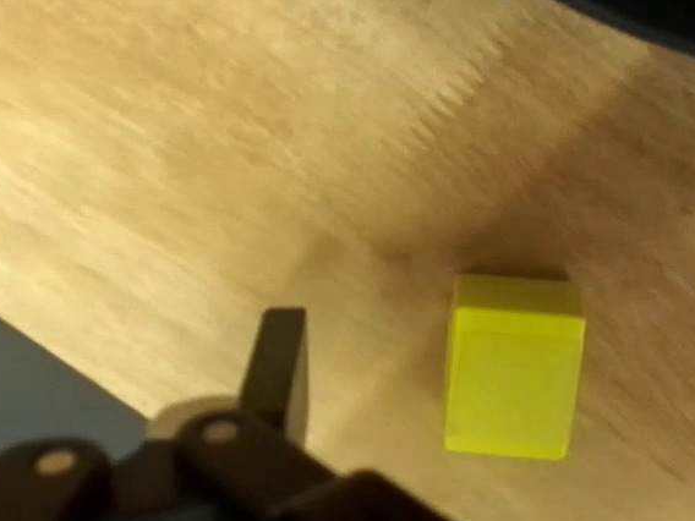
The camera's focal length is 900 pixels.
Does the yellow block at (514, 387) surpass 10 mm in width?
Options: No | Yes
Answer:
Yes
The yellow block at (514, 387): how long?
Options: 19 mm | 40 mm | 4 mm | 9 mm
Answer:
40 mm
